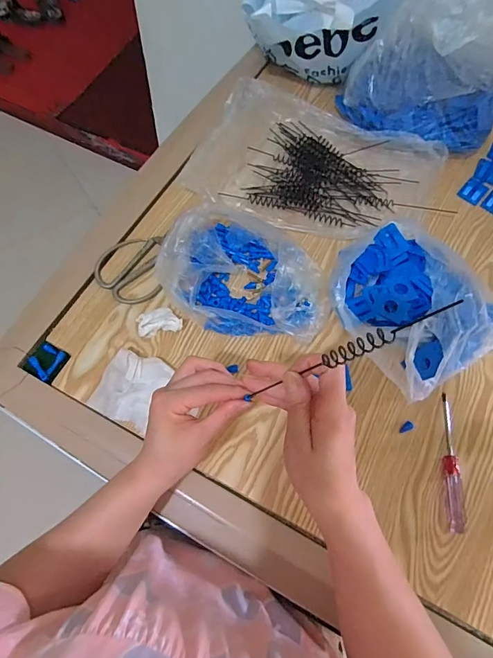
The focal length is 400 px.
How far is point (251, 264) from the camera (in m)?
0.468
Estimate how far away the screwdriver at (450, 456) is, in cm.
46.1
